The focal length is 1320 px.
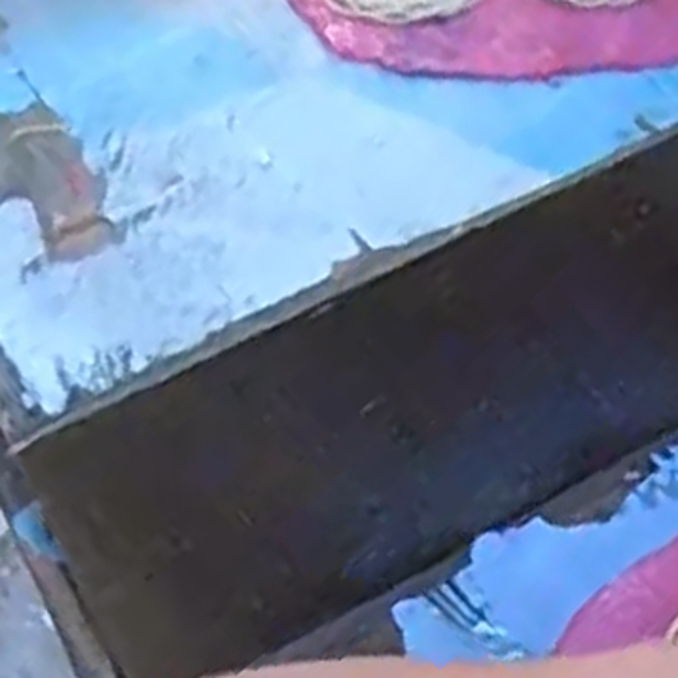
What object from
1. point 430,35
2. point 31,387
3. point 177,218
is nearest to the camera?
point 31,387

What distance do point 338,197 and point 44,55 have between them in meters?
0.159

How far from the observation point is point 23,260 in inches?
19.66

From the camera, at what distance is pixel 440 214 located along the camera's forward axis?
1.624 ft

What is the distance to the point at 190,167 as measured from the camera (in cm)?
52.6

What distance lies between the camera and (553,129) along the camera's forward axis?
522mm

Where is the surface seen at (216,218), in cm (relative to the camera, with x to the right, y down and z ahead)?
(-4.6, -4.6, 51.1)

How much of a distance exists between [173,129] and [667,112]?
0.653 feet

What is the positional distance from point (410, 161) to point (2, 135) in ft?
0.540

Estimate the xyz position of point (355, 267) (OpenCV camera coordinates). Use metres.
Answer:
(0.006, -0.026, 0.485)

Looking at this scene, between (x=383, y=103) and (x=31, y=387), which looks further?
(x=383, y=103)

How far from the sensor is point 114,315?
18.89 inches

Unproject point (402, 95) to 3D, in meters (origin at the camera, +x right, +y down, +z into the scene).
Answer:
(0.026, -0.101, 0.548)

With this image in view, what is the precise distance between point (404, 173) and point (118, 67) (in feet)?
0.461

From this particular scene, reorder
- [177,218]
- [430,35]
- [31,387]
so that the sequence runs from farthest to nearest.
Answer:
[430,35], [177,218], [31,387]

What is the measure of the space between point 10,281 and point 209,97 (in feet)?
0.388

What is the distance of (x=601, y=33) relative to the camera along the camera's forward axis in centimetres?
55.6

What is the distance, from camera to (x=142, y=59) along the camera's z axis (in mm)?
571

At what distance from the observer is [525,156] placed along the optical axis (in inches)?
20.22

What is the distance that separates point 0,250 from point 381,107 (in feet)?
0.528

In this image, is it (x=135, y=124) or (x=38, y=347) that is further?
(x=135, y=124)

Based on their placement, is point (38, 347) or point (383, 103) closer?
point (38, 347)

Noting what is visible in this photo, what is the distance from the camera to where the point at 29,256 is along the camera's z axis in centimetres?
50.2
